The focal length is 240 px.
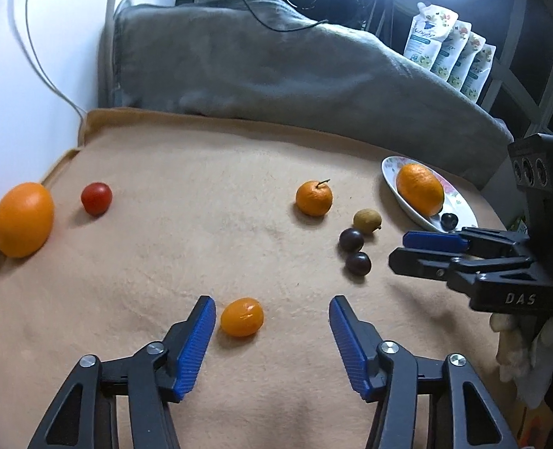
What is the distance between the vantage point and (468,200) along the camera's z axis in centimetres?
39.4

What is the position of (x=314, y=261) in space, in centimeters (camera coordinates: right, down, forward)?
(3.3, 3.2, 20.8)

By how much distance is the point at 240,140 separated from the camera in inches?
12.80

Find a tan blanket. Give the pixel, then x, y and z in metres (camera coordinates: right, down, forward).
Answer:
(198,244), at (-0.064, 0.016, 0.194)

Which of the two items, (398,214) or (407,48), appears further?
(407,48)

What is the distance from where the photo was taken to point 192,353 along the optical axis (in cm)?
7.7

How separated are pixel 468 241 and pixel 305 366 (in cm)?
17.0

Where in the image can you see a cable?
(39, 68)

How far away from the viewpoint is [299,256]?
0.208 meters

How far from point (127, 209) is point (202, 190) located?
0.079 m

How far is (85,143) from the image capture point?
260 millimetres

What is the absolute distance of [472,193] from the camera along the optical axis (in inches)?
16.84

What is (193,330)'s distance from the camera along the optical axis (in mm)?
84

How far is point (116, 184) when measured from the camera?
22.1 cm

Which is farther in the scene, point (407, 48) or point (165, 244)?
point (407, 48)

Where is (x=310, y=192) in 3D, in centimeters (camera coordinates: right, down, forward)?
(3.3, -3.1, 23.5)

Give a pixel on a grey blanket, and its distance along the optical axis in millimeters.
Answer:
(278,66), 286 millimeters

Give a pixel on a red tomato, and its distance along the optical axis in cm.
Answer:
[96,198], 18.0 cm

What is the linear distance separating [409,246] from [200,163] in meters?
0.240

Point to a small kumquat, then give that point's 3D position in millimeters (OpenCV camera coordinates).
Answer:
(242, 317), at (-21, 56, 140)

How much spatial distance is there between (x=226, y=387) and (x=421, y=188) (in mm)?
285
